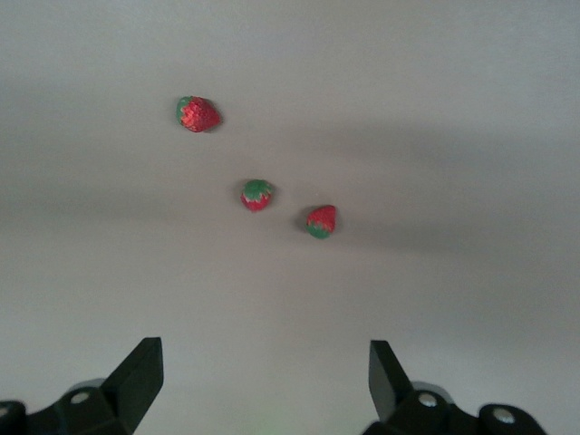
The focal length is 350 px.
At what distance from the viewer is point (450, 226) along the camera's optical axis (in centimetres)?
39.7

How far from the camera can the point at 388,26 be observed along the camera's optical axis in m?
0.312

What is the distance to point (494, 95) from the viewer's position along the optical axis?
338mm

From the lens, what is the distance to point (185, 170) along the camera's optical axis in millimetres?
368

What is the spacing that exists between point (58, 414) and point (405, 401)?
0.334 ft

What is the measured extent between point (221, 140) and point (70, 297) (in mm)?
282

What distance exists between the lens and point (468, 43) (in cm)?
31.9

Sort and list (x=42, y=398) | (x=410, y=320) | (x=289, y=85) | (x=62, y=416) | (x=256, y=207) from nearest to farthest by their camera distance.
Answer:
(x=62, y=416) → (x=289, y=85) → (x=256, y=207) → (x=410, y=320) → (x=42, y=398)

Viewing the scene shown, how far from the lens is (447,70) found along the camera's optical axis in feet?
1.077

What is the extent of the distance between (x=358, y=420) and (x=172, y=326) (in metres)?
0.317

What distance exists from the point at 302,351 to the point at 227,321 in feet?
0.359

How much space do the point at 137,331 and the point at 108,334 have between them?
0.040 meters

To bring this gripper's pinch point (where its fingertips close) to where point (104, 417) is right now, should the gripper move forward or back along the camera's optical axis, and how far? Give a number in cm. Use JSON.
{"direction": "back", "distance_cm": 6.5}

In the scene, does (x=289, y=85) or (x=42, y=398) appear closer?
(x=289, y=85)

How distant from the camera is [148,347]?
136 mm

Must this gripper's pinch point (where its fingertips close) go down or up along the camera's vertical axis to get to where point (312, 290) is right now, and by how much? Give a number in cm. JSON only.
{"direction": "down", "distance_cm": 2.8}

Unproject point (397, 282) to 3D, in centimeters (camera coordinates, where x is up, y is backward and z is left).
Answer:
(-7.8, -42.9, -12.9)

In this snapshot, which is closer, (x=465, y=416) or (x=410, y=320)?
(x=465, y=416)

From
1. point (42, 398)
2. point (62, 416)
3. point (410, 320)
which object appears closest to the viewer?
point (62, 416)

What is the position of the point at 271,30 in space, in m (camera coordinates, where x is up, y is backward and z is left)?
(0.169, -0.313, 0.019)

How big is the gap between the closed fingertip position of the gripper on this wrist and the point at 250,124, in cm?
24.2

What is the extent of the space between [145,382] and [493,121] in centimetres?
37.2

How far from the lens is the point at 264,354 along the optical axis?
0.475 metres

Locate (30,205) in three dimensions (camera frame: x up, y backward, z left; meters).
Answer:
(0.015, -0.380, 0.287)

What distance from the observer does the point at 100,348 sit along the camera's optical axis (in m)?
0.467

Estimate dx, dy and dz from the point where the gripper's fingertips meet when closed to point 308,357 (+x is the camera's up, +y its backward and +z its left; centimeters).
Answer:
(-13.0, -31.5, -3.3)

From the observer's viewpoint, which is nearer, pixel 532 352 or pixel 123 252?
pixel 123 252
